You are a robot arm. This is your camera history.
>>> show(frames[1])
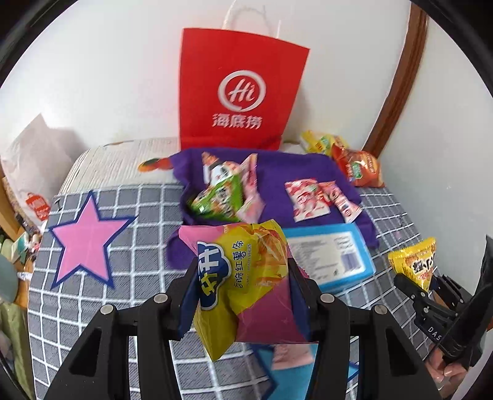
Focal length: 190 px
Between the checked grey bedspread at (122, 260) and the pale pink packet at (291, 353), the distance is 25.1 cm.
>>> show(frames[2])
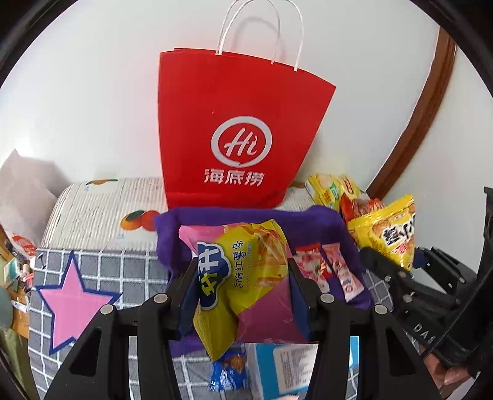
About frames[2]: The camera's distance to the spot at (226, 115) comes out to 21.0 cm.
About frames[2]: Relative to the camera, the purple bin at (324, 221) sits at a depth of 36.8 cm.
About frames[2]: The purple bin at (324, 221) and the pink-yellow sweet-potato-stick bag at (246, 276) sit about 31.2 cm from each other.
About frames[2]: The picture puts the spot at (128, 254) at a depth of 25.8 cm.
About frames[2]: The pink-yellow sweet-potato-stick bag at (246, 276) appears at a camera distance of 10.4 cm.
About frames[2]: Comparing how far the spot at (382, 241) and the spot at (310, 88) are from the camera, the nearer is the spot at (382, 241).
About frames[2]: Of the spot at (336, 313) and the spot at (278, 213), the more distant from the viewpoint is the spot at (278, 213).
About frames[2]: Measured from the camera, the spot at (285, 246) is 11.7 cm away.
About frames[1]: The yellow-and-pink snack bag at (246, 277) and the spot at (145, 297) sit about 17.0 cm from each other.
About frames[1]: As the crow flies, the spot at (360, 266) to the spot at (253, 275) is 19.1 cm.
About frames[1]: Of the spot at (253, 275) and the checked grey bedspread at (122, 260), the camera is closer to the spot at (253, 275).
